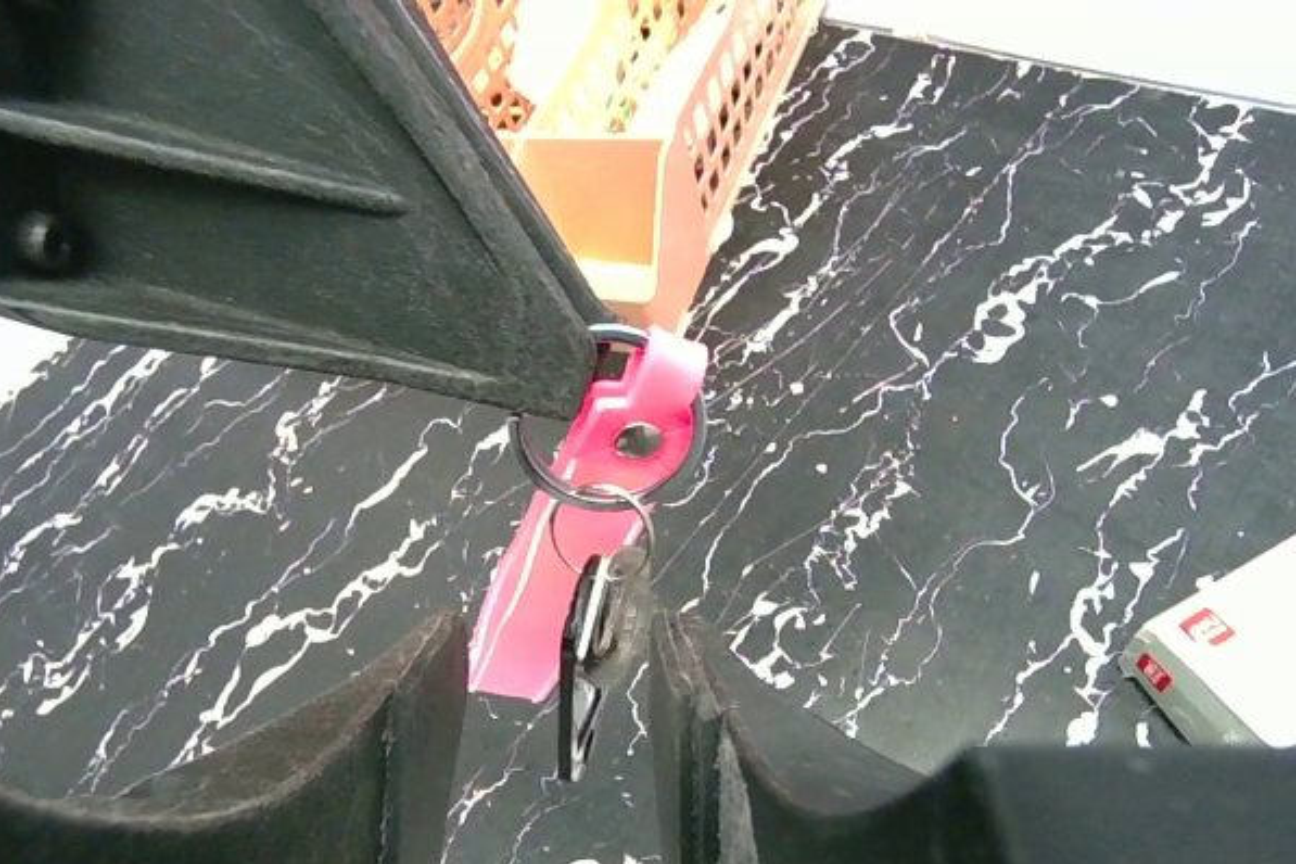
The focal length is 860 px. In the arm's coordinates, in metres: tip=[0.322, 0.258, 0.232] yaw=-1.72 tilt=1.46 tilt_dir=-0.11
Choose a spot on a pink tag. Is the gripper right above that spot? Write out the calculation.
Pink tag: pixel (541, 608)
Spot straight below the gripper: (556, 625)
Offset right in the picture ≈ -0.004 m
Offset up in the picture ≈ 0.004 m
Picture right, in the arm's axes = (cos(yaw), sin(yaw)) = (cos(-1.72), sin(-1.72)) = (-0.149, -0.989)
Picture up, in the arm's axes = (-sin(yaw), cos(yaw)) = (0.989, -0.149)
Move = offset right × picture right + offset up × picture up = -0.004 × (-0.149, -0.989) + 0.004 × (0.989, -0.149) = (0.005, 0.003) m
Goal = tip + move = (0.322, 0.258) + (0.005, 0.003) = (0.327, 0.261) m
Distance to move = √(0.005² + 0.003²) = 0.006 m
Lined up (within 0.02 m)? 0.006 < 0.02, so yes
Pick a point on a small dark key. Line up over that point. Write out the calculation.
Small dark key: pixel (589, 652)
Spot straight below the gripper: (556, 625)
Offset right in the picture ≈ 0.006 m
Offset up in the picture ≈ -0.007 m
Picture right, in the arm's axes = (cos(yaw), sin(yaw)) = (cos(-1.72), sin(-1.72)) = (-0.149, -0.989)
Picture up, in the arm's axes = (-sin(yaw), cos(yaw)) = (0.989, -0.149)
Move = offset right × picture right + offset up × picture up = 0.006 × (-0.149, -0.989) + (-0.007) × (0.989, -0.149) = (-0.008, -0.005) m
Goal = tip + move = (0.322, 0.258) + (-0.008, -0.005) = (0.314, 0.253) m
Distance to move = √((-0.008)² + (-0.005)²) = 0.009 m
Already lined up (within 0.02 m)? 0.009 < 0.02, so yes
